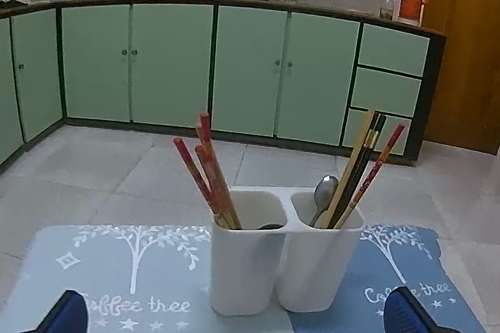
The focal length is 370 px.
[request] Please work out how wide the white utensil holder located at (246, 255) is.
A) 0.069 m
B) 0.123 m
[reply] A
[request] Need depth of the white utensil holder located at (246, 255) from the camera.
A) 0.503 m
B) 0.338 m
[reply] B
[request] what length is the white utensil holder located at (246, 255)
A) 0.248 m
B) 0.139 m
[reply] B
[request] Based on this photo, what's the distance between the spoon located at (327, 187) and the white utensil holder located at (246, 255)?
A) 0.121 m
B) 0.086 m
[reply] A
